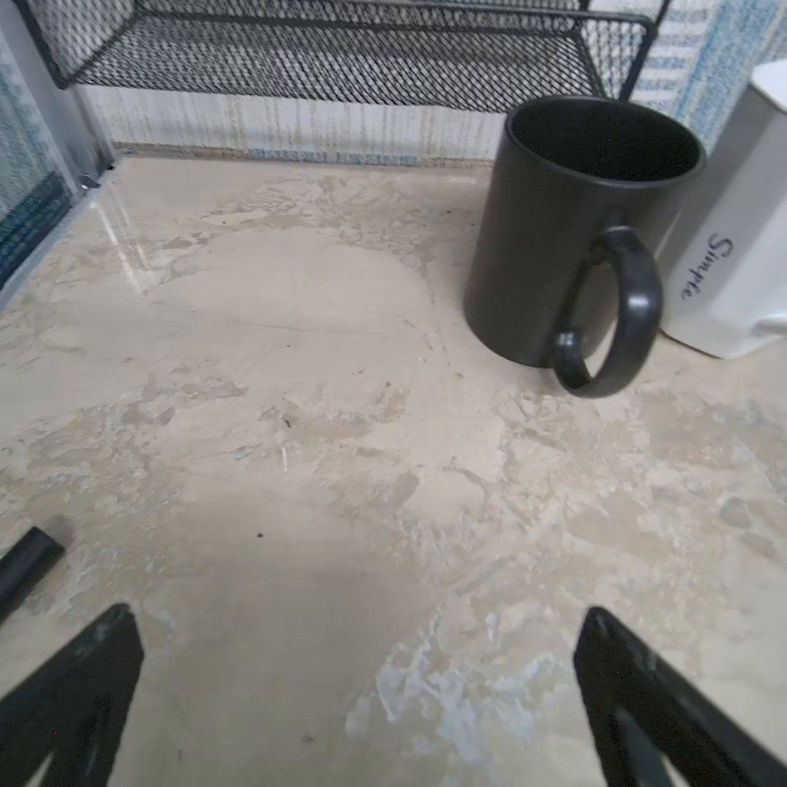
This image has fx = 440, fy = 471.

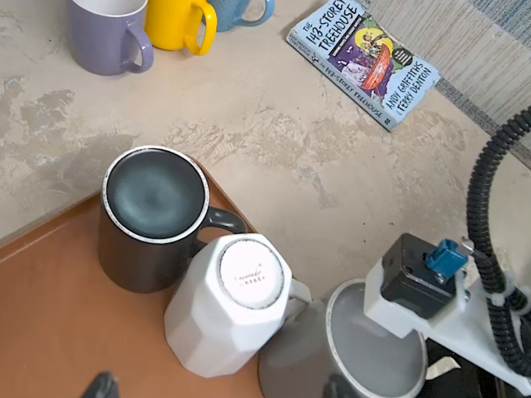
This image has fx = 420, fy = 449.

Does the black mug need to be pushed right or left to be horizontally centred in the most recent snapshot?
right
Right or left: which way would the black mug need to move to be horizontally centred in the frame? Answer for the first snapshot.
left
